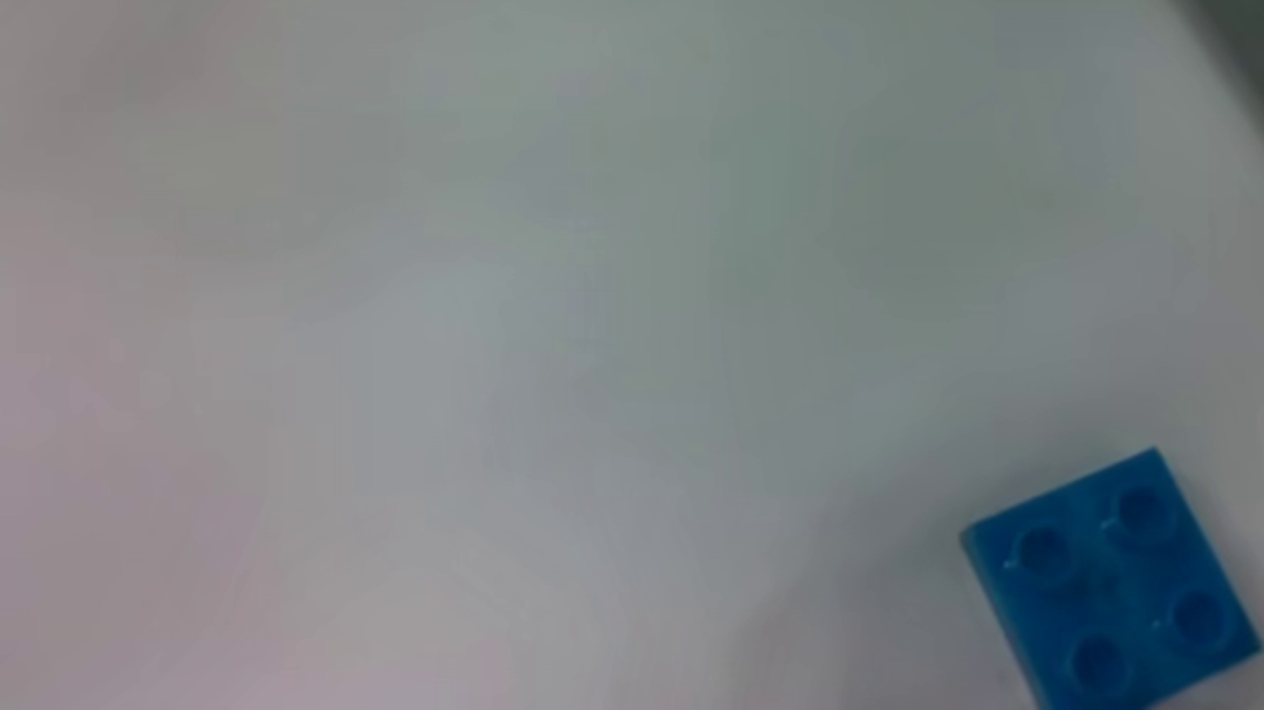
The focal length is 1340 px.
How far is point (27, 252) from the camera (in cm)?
22.7
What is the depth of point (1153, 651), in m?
0.192
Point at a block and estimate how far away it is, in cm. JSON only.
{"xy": [1111, 577], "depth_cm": 19.6}
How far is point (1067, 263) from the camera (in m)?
0.225
